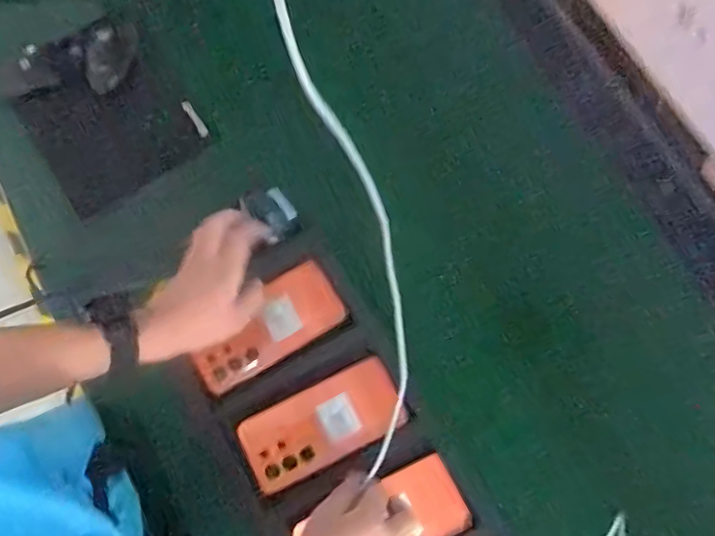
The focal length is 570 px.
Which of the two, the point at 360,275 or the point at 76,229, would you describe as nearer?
the point at 360,275

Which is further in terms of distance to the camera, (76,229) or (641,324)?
(76,229)

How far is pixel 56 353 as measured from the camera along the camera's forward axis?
1.350ft

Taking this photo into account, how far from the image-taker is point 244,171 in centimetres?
76.7

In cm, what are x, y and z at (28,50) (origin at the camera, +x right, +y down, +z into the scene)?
(-40.2, -26.7, 66.2)

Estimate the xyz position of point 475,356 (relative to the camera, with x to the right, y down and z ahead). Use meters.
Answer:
(0.121, 0.092, 0.602)

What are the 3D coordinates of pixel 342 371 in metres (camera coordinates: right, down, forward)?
(-0.017, 0.110, 0.606)

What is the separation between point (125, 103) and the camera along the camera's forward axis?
2.305ft

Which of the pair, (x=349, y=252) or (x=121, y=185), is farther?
(x=121, y=185)

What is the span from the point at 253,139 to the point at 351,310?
0.983 feet

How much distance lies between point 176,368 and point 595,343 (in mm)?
421

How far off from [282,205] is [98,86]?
0.295 meters

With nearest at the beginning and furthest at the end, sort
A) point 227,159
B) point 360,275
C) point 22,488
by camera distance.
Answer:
1. point 22,488
2. point 360,275
3. point 227,159

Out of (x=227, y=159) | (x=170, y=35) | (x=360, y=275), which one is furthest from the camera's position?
(x=227, y=159)

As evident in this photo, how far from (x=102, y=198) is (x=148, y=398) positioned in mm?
310

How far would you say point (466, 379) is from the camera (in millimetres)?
602

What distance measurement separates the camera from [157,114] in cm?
72.1

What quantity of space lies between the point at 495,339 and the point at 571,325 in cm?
7.4

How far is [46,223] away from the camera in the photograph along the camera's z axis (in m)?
0.717

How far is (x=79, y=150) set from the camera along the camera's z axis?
707mm

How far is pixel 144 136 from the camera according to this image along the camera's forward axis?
2.391 ft

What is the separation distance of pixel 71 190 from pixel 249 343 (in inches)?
13.35

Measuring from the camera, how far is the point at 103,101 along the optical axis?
27.26 inches
